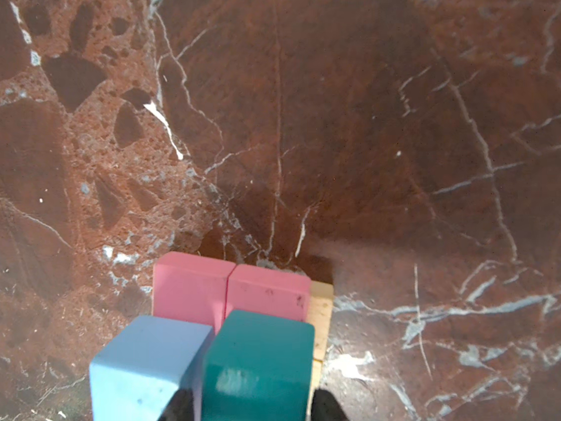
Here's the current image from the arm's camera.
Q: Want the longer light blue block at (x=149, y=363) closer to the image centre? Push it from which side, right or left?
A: Left
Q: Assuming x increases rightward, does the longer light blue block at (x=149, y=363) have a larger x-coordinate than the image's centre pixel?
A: No
